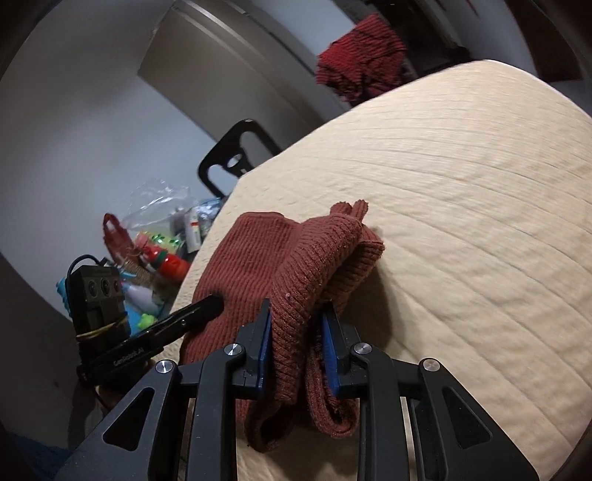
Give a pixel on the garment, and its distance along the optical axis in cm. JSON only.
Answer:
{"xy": [296, 251], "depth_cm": 11.5}

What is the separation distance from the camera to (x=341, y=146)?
367 mm

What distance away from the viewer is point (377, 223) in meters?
0.204

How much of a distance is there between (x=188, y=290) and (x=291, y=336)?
41.6 cm

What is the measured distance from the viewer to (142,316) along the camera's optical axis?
49.5 cm

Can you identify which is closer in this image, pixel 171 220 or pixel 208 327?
pixel 208 327

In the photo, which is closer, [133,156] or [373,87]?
[373,87]

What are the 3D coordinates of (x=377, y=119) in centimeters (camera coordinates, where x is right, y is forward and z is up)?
(15.0, 34.3, 23.3)

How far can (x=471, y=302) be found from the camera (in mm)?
106

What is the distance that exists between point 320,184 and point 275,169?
0.788 feet

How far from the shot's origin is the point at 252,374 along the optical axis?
6.5 centimetres

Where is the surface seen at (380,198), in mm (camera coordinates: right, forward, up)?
(91, 223, 53)

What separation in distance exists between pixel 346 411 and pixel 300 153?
0.501 meters

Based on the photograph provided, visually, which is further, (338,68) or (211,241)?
(338,68)

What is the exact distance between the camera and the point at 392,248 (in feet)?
0.574

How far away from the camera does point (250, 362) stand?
0.068 m

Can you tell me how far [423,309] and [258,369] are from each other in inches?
4.48

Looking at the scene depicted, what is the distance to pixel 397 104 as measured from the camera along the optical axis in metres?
0.327
